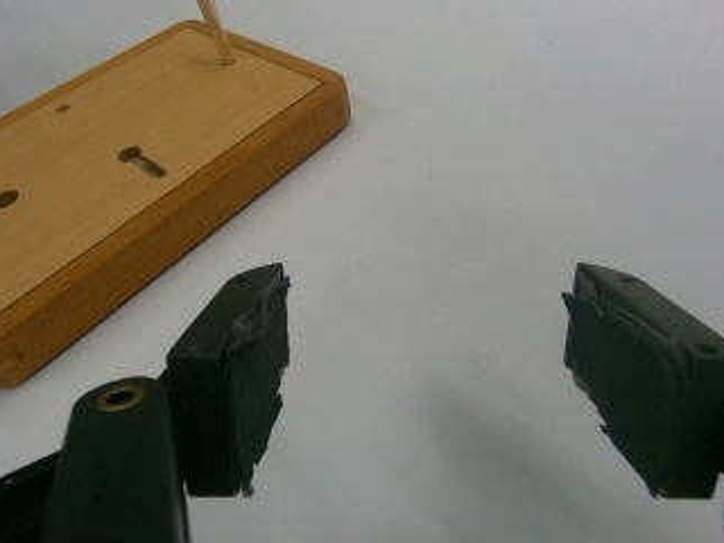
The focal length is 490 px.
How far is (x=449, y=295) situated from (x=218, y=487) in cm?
10.8

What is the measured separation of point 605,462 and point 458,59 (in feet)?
0.659

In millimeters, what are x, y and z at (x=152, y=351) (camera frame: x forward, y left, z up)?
(168, 70, -27)

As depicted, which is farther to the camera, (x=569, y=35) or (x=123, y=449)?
(x=569, y=35)

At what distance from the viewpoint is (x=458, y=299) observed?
163mm

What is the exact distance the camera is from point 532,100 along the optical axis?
0.727 ft

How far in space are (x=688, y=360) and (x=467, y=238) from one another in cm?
11.7

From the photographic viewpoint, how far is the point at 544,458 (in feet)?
0.424

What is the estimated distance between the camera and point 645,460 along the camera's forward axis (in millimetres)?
72

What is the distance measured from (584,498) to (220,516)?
0.095m

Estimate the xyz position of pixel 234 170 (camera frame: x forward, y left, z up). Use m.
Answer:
(0.189, 0.048, 0.038)

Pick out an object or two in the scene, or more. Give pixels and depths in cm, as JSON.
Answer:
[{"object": "thin stick", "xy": [216, 32], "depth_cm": 22.5}, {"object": "board", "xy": [100, 170], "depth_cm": 19.5}]

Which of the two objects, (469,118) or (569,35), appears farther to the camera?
(569,35)

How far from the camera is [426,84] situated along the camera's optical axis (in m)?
0.239

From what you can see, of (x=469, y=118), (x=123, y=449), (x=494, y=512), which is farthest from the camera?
(x=469, y=118)

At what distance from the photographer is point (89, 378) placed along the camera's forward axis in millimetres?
164

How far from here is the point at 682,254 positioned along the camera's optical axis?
6.36 inches

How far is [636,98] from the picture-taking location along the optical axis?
21.3 centimetres
